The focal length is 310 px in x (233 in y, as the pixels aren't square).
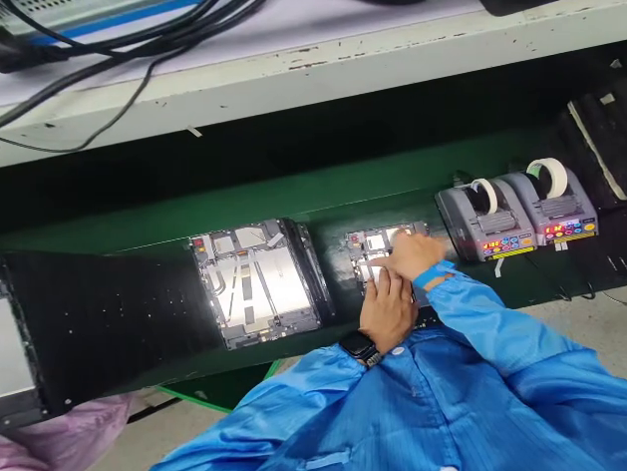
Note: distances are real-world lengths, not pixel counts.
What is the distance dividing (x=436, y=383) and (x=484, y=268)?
389 mm

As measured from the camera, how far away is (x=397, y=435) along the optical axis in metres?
0.223

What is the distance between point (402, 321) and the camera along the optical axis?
445 mm

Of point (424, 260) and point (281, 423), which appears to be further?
point (424, 260)

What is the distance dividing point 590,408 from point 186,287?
70.1 centimetres

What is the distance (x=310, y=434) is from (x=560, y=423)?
220 millimetres

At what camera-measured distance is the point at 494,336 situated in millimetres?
335

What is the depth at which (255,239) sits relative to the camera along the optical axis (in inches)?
20.79

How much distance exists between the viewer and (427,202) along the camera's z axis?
2.166ft

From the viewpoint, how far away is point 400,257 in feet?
1.425

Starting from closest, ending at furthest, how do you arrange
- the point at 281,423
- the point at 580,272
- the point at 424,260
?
the point at 281,423 < the point at 424,260 < the point at 580,272

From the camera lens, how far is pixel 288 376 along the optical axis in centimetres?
39.2

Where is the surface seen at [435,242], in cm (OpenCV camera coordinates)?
(18.5, 1.3, 44.4)

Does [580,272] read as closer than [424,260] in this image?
No

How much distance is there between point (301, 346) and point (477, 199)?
545 millimetres

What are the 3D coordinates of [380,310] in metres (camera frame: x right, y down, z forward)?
(0.103, 0.151, 0.458)

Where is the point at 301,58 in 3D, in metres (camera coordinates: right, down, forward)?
(-0.006, -0.182, 0.263)

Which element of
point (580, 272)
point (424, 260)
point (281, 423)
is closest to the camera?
point (281, 423)

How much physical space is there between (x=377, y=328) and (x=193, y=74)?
1.370 ft

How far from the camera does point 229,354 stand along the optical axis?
0.662 metres

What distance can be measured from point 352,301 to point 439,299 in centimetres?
30.1

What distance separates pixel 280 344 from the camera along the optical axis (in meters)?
0.676
